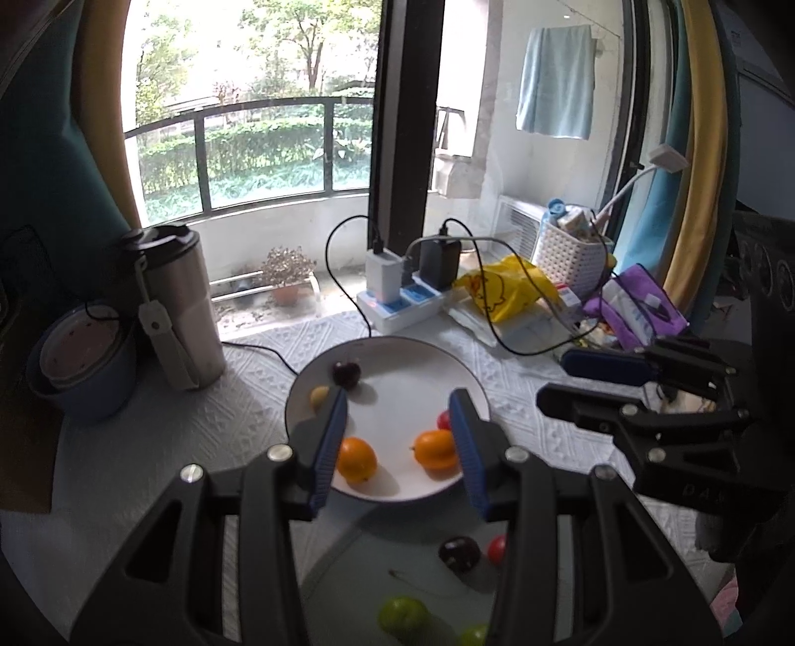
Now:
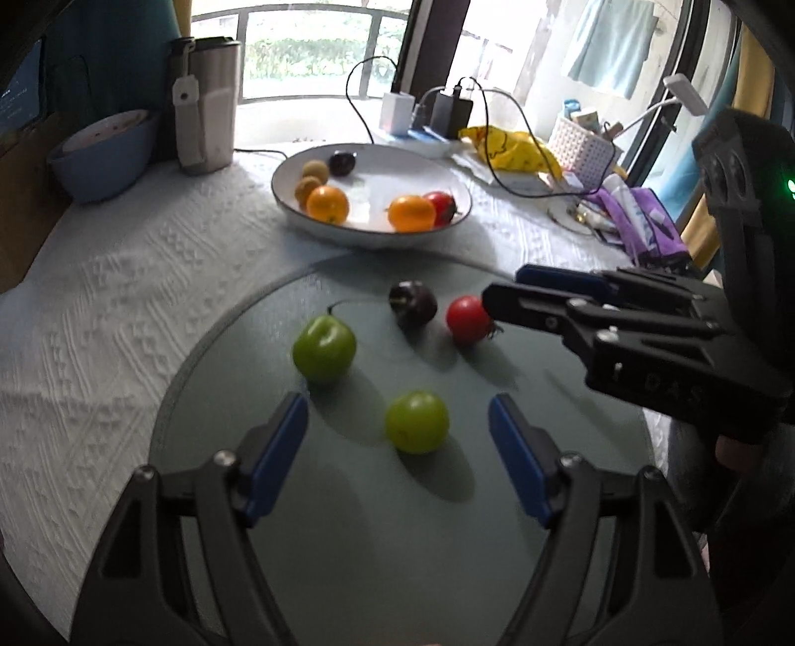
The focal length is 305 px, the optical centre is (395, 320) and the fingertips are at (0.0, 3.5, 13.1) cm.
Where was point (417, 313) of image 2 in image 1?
[466, 567]
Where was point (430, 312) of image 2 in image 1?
[475, 559]
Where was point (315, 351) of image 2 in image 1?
[403, 626]
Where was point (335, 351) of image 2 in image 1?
[417, 622]
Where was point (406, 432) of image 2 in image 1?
out of view
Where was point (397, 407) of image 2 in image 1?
[465, 636]
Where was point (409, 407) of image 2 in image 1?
[474, 636]
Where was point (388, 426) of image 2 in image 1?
out of view
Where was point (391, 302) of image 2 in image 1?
[442, 558]
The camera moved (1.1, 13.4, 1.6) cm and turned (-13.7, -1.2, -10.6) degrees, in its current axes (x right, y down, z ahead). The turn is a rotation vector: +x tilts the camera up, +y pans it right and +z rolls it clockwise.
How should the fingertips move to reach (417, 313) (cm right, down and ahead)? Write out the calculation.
Same point in image 1: (466, 567)
Lens distortion: too large to triangulate
Depth by eye ≈ 16.9 cm
Right of the camera = (x − centre x) × depth / focal length = (417 − 395) × 16.9 / 305 = 1.2 cm
Down from the camera = (y − centre y) × depth / focal length = (313 − 320) × 16.9 / 305 = -0.4 cm
Offset = (right, down, depth) − fingertips = (1.2, -0.4, 16.9) − (0.0, 3.5, 13.1) = (1.2, -3.9, 3.8) cm
Between the fingers? no
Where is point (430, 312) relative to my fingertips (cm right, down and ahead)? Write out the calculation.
Same point in image 1: (475, 559)
Lens distortion: too large to triangulate
Depth by eye ≈ 17.2 cm
Right of the camera = (x − centre x) × depth / focal length = (430 − 395) × 17.2 / 305 = 2.0 cm
Down from the camera = (y − centre y) × depth / focal length = (312 − 320) × 17.2 / 305 = -0.5 cm
Offset = (right, down, depth) − fingertips = (2.0, -0.5, 17.2) − (0.0, 3.5, 13.1) = (2.0, -4.0, 4.1) cm
Between the fingers? no
